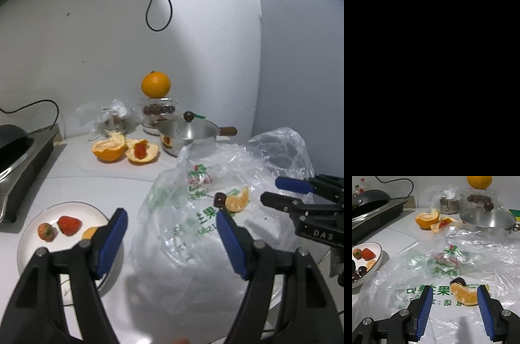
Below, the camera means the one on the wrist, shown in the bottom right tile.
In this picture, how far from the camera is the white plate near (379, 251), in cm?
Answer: Roughly 33.0 cm from the viewpoint.
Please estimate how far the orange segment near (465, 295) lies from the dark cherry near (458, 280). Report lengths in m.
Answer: approx 0.038 m
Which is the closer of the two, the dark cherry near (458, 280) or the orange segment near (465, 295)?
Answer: Looks like the orange segment.
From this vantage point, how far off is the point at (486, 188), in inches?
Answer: I'd say 15.6 in.
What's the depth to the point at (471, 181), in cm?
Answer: I'd estimate 38.9 cm.
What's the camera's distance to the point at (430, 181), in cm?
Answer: It's roughly 60.0 cm from the lens.
